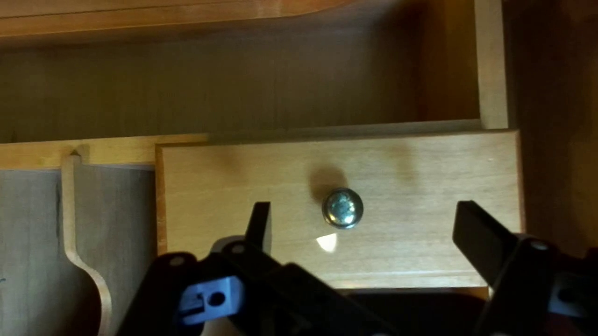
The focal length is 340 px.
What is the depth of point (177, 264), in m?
0.10
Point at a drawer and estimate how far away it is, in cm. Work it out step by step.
Location: (224, 186)
Endpoints: (165, 221), (518, 208)
Span in pixels = √((518 − 165)² + (221 − 208)²) = 353 px
Real span ≈ 21.4 cm
Distance = focal length × real span ÷ span in pixels = 340 × 21.4 ÷ 353 = 20.6 cm
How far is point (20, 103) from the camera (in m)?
0.39
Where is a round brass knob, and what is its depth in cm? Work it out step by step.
Location: (343, 208)
Endpoints: (328, 194), (357, 223)
Span in pixels = √((357 − 328)² + (223 − 194)²) = 41 px
Real span ≈ 2.3 cm
Distance = focal length × real span ÷ span in pixels = 340 × 2.3 ÷ 41 = 19.1 cm
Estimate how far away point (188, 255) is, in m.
0.11
